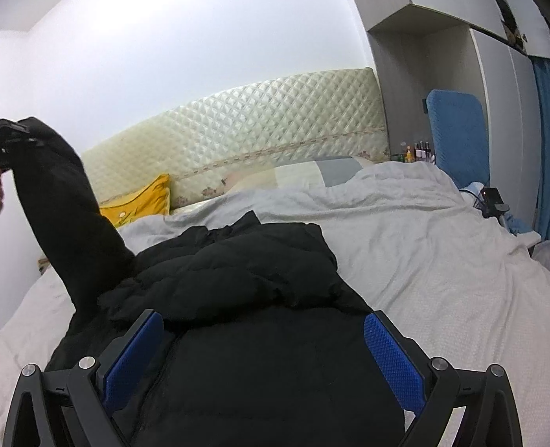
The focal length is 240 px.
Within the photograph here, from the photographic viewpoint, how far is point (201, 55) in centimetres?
97.0

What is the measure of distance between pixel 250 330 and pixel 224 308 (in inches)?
1.87

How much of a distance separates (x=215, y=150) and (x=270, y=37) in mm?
667

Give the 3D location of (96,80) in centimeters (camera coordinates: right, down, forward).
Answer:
(-102.8, -88.4, 94.0)

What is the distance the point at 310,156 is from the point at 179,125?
25.88 inches

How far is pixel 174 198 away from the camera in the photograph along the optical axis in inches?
45.79

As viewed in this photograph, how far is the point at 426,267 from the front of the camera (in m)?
0.383

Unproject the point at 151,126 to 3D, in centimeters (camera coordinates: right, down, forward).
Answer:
(-61.5, -50.1, 103.5)

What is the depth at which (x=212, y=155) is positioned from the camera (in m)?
1.109

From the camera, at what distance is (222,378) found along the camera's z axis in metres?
0.217

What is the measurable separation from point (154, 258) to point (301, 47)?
1158 millimetres

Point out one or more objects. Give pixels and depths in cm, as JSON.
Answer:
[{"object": "quilted cream headboard", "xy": [263, 125], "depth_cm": 106.0}, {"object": "bed", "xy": [420, 263], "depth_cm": 39.7}, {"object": "yellow pillow", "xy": [141, 208], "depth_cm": 96.7}, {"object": "blue chair", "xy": [456, 133], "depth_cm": 69.4}, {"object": "black puffer jacket", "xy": [255, 333], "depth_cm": 28.5}]

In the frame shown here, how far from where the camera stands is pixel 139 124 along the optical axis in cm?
102.6

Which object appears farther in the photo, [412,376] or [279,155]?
[279,155]

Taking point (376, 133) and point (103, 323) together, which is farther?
point (376, 133)

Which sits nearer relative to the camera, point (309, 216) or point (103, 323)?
point (103, 323)

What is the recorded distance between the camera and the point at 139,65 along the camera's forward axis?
952 mm

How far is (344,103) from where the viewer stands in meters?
1.016
